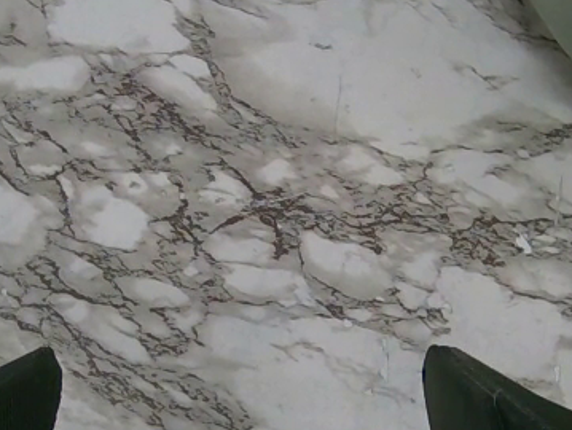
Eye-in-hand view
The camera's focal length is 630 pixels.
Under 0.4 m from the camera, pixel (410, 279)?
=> yes
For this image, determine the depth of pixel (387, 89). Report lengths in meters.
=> approx. 0.295 m
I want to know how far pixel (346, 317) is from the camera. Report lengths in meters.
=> approx. 0.241 m
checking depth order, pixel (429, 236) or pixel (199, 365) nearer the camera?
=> pixel (199, 365)
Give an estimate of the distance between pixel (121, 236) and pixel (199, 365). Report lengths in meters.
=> approx. 0.058 m
